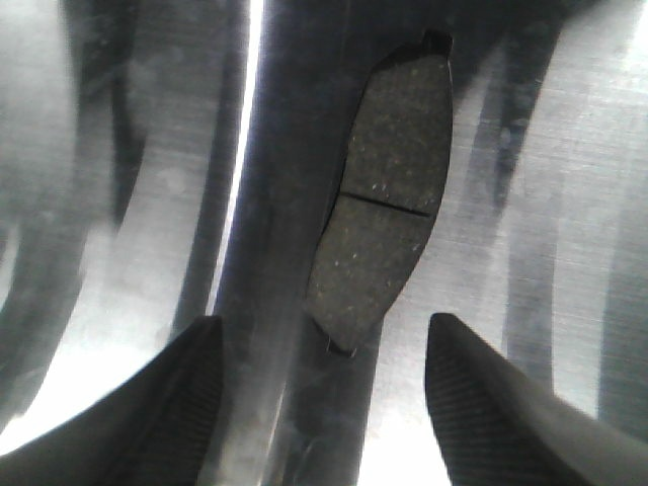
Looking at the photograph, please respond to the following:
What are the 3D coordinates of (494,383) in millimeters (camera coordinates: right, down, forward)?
(29, 27, 86)

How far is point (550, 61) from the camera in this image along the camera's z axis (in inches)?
6.70

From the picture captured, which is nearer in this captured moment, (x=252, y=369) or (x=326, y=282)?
(x=326, y=282)

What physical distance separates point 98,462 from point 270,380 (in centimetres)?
15.1

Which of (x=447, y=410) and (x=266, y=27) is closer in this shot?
(x=447, y=410)

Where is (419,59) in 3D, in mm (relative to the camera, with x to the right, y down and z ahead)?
(32, -56, 169)

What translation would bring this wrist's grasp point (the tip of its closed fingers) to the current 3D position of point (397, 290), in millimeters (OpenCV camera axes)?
(26, -7, 60)

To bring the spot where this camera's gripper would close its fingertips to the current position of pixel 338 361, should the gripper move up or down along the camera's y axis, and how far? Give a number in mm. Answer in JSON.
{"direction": "down", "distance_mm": 25}

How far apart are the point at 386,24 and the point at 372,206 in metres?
0.063

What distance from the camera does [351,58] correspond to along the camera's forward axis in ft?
0.589

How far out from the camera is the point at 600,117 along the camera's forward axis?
171 millimetres

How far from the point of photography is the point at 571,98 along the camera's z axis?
0.563 feet

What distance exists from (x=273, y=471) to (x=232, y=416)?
1.21 inches

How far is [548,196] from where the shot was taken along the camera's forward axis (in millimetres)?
179

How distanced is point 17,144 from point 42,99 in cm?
2.2

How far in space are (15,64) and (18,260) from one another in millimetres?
80

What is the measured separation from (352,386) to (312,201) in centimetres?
7.7

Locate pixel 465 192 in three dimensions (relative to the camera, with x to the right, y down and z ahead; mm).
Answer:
(51, -12, 181)

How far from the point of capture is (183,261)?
20.4cm

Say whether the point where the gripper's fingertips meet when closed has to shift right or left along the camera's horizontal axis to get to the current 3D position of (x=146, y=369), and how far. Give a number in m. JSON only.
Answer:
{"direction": "left", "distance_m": 0.032}

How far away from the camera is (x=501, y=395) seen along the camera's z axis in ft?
0.269

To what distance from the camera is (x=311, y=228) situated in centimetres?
19.4

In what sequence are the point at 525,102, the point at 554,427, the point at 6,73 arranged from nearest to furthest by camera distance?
1. the point at 554,427
2. the point at 525,102
3. the point at 6,73

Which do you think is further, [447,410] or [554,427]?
[447,410]

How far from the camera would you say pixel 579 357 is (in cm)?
18.8

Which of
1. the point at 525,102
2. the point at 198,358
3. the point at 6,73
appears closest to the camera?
the point at 198,358

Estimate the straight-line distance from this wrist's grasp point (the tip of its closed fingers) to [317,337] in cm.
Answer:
8.4
